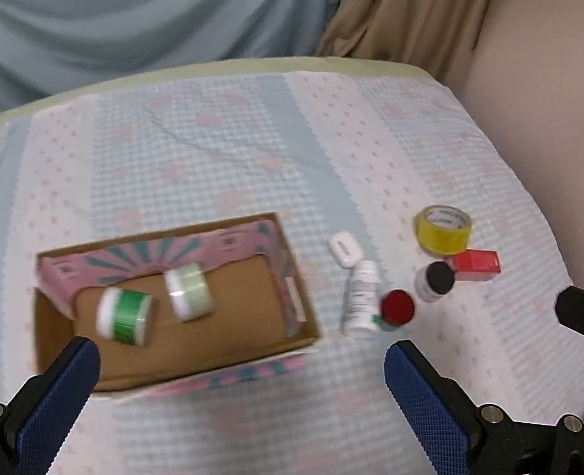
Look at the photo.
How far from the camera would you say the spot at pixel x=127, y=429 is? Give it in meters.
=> 0.318 meters
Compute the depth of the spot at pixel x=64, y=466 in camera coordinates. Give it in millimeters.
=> 268 millimeters
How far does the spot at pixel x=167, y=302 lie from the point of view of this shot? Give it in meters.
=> 0.413 meters
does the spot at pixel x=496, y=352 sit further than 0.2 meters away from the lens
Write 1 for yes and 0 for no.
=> 1
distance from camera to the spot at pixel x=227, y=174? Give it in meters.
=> 0.551 meters
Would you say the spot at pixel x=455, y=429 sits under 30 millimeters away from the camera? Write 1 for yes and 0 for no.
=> 0
